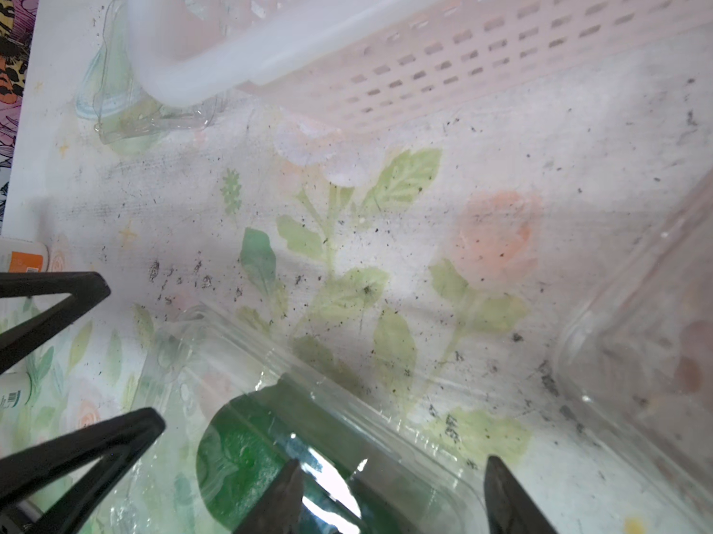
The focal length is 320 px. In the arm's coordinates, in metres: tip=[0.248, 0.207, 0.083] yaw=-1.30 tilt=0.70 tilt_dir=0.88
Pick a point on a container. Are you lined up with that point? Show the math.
Container: at (524, 33)
Going straight down, the gripper lands at: (456, 408)
Gap right in the picture ~ 0.038 m
Gap up in the picture ~ 0.145 m
Picture right, in the arm's axes = (cos(yaw), sin(yaw)) = (cos(-1.30), sin(-1.30)) = (0.267, -0.964)
Picture up, in the arm's axes = (-sin(yaw), cos(yaw)) = (0.964, 0.267)
Move = gap right * picture right + gap up * picture up = 0.038 * (0.267, -0.964) + 0.145 * (0.964, 0.267) = (0.150, 0.002) m
New position = tip + move = (0.248, 0.207) + (0.150, 0.002) = (0.398, 0.209) m
Length of the move = sqrt(0.150**2 + 0.002**2) = 0.150 m
Lined up (within 0.02 m)? 0.150 >= 0.02, so no
